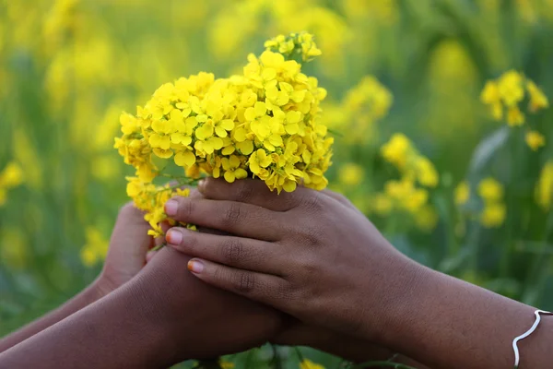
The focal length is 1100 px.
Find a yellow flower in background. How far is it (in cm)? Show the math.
Pixel: (512, 97)
Edges: (480, 94), (547, 100)
Span in pixels = √((547 - 480)² + (100 - 94)²) = 67 px
Real span ≈ 5.8 cm
Depth = focal length · real span / span in pixels = 1100 · 5.8 / 67 = 95.2 cm
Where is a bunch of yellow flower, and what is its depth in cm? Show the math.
Pixel: (229, 129)
Edges: (126, 162), (323, 98)
Span in pixels = √((323 - 126)² + (162 - 98)²) = 207 px
Real span ≈ 12.7 cm
Depth = focal length · real span / span in pixels = 1100 · 12.7 / 207 = 67.5 cm
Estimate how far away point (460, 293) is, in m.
0.67
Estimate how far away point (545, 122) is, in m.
1.15
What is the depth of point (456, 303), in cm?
66.6
